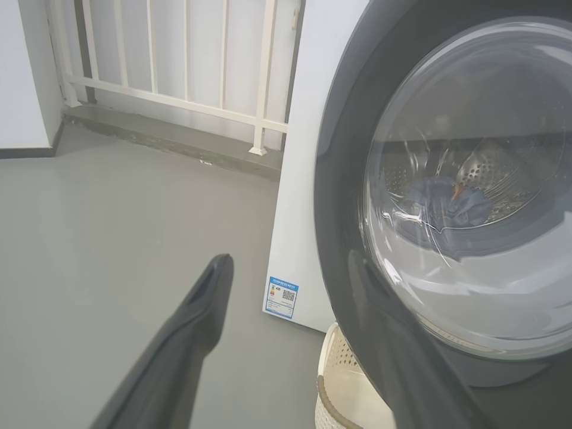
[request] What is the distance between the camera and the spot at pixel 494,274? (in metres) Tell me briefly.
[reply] Approximately 0.474 meters.
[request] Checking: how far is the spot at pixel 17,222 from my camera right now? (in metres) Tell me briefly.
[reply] About 0.849 meters from the camera.
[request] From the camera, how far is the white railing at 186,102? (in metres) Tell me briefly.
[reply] The white railing at 186,102 sits about 1.248 meters away.
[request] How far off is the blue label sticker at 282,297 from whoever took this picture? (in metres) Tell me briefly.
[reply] It's about 0.625 meters away.
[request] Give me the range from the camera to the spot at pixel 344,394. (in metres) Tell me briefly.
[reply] I'd say 0.542 meters.
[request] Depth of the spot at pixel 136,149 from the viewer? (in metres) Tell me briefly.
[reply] 1.344 meters, roughly.
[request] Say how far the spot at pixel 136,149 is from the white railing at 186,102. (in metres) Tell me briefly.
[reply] 0.331 meters or so.
